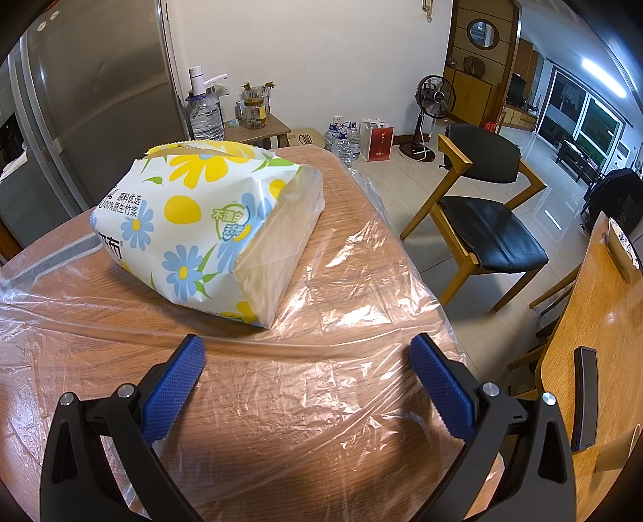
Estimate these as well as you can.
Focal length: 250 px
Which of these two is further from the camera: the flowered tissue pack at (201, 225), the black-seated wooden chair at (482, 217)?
It's the black-seated wooden chair.
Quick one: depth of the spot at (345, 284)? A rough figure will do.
13 centimetres from the camera.
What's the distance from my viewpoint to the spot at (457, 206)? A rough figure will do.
Estimated at 81 centimetres.
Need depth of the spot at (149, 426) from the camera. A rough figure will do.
Maybe 5 centimetres.
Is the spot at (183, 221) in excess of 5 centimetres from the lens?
Yep
